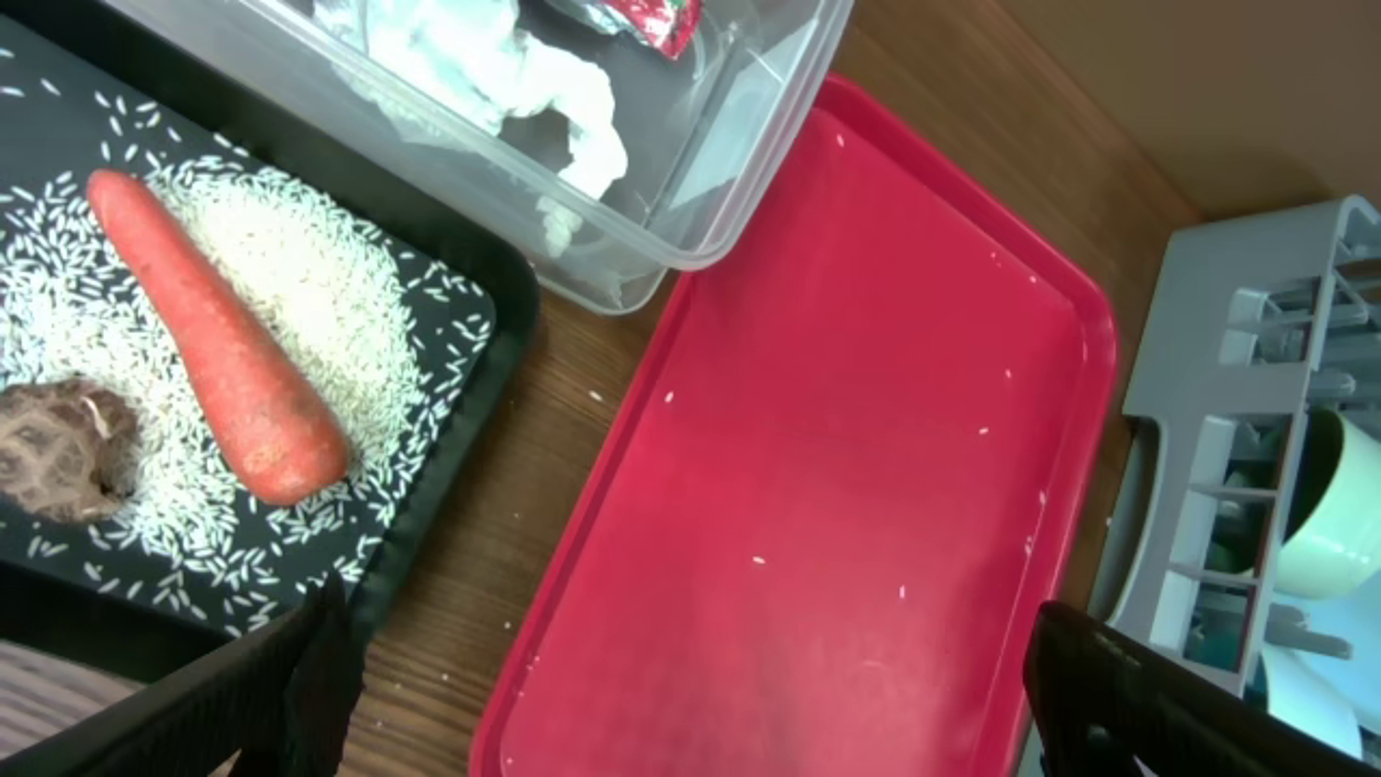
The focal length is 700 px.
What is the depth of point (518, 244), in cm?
30.4
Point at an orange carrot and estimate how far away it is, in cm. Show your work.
Pixel: (285, 445)
Edges: (120, 172), (312, 492)
Apparent size = sqrt((312 - 120)^2 + (492 - 172)^2) = 373 px
Real size ≈ 13.2 cm
Distance = focal length * real size / apparent size = 700 * 13.2 / 373 = 24.8 cm
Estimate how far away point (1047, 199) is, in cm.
46.8
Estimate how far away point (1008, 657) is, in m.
0.416
